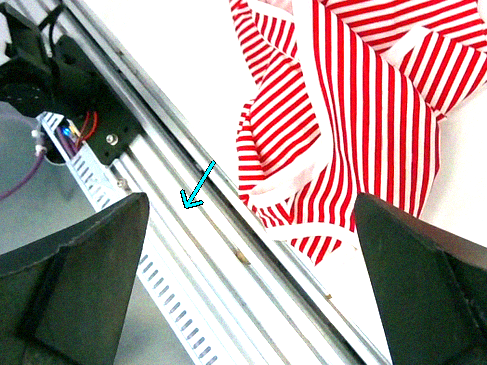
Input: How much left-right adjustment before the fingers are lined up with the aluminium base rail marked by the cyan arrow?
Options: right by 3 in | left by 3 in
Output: left by 3 in
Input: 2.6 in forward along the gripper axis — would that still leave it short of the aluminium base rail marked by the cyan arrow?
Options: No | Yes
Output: Yes
